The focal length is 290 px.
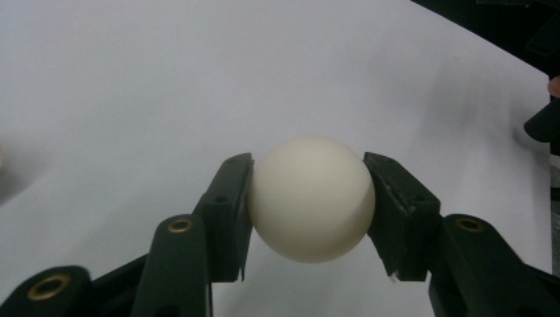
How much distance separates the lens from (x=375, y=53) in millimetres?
287

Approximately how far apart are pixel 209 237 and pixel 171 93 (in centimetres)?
15.3

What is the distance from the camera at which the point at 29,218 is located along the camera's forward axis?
0.450 feet

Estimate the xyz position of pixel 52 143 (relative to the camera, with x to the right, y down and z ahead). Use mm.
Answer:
(-129, -9, 160)

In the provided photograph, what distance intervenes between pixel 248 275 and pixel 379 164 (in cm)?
9.8

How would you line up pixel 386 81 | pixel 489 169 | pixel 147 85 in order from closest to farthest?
1. pixel 147 85
2. pixel 489 169
3. pixel 386 81

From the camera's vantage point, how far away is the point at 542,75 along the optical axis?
13.59 inches

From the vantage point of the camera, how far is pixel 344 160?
0.073 meters

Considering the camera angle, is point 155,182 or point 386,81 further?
point 386,81

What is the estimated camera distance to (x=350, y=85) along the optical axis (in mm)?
250

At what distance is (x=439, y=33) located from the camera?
342 millimetres

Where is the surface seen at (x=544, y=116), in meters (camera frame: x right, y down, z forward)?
(0.219, -0.035, 0.235)

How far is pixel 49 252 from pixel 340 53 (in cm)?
26.0

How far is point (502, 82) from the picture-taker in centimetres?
31.5

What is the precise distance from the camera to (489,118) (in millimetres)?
272

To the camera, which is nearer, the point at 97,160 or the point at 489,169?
the point at 97,160

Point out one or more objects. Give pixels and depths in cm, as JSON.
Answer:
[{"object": "unmarked white ball", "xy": [311, 198], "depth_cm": 6.7}]

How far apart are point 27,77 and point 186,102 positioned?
98 millimetres
